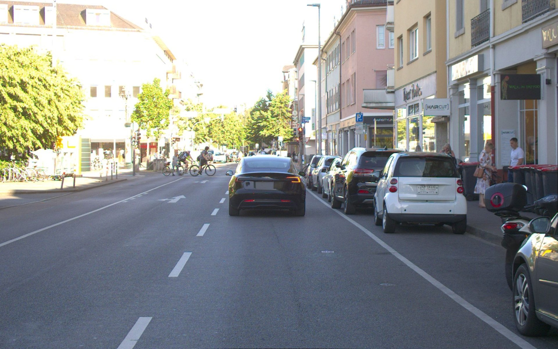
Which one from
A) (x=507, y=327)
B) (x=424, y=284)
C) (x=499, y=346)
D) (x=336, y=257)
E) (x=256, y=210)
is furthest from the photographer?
(x=256, y=210)

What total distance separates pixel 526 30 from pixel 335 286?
1532cm

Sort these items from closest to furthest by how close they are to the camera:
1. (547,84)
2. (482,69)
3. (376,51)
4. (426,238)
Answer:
(426,238) → (547,84) → (482,69) → (376,51)

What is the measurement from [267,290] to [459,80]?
24.8 metres

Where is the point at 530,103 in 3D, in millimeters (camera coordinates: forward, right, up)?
(27766, 7059, 1852)

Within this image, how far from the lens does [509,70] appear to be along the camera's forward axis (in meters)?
27.7

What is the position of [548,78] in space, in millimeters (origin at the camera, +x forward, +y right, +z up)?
(23374, 6373, 2158)

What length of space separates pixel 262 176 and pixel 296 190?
33.1 inches

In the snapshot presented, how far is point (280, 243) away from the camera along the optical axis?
16.8 metres

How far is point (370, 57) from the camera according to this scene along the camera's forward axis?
67057mm

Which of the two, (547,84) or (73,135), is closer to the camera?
(547,84)

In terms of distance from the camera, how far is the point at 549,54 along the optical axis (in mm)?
23493

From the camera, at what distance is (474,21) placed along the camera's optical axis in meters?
32.0

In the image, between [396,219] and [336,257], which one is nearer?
[336,257]

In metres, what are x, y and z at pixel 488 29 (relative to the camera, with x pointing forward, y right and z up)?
(29.11, 6.19, 4.11)

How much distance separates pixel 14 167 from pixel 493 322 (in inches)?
1695

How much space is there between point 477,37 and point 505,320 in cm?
2338

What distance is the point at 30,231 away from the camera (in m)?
19.2

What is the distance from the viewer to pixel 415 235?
18.6 m

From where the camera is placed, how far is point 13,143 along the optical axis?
4980cm

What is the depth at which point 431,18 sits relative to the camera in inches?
1580

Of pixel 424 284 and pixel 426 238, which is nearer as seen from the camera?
pixel 424 284

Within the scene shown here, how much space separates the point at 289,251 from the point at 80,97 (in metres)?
46.3
